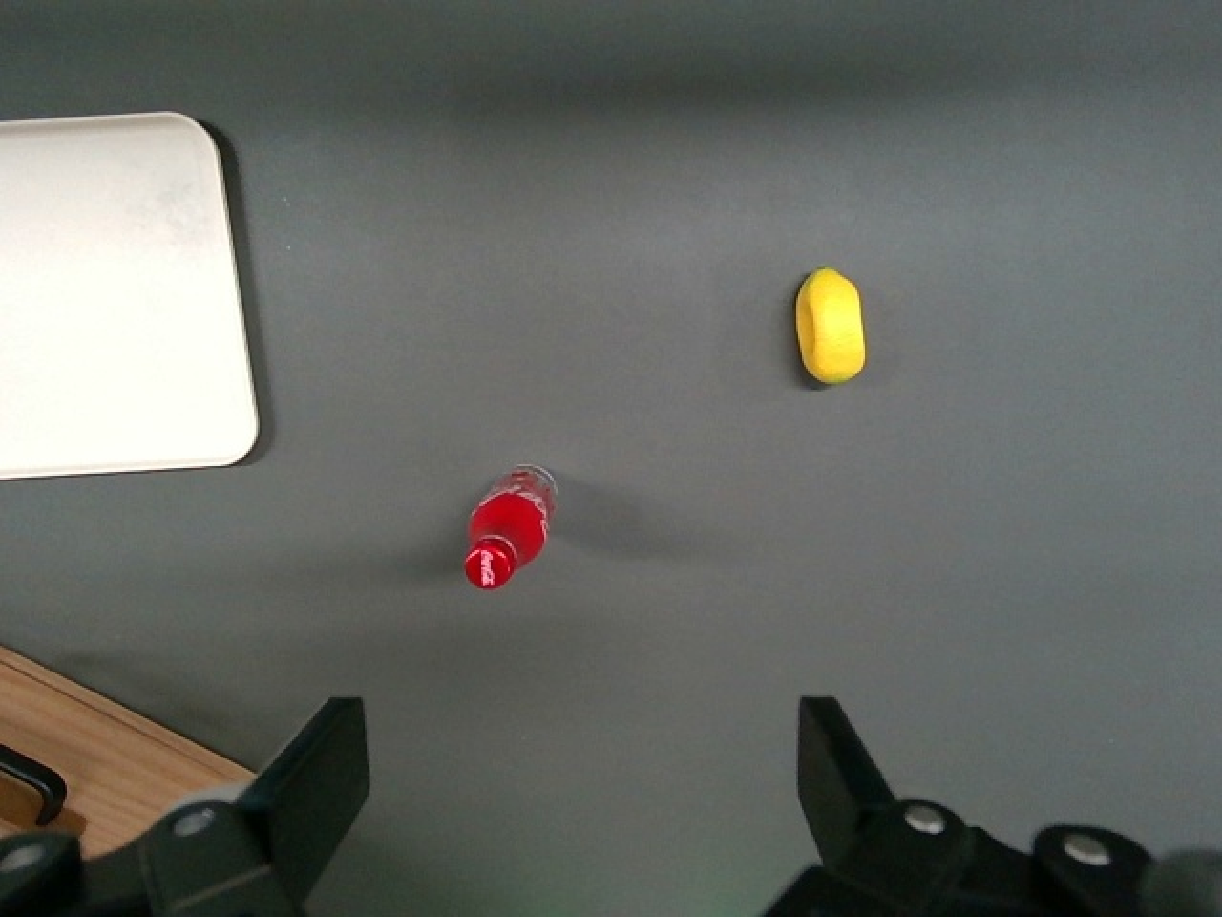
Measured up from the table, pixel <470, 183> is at 0.0 cm.
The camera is 59.4 cm above the table.
